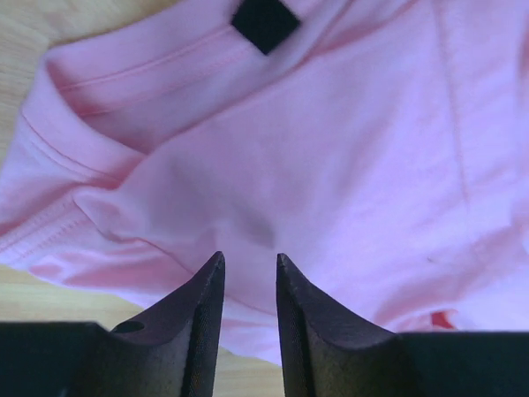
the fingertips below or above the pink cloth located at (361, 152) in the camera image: Below
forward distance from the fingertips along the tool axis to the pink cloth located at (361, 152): 35 mm
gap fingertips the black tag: 91 mm
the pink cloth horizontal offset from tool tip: Right by 48 mm
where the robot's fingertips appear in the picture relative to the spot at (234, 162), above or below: Below
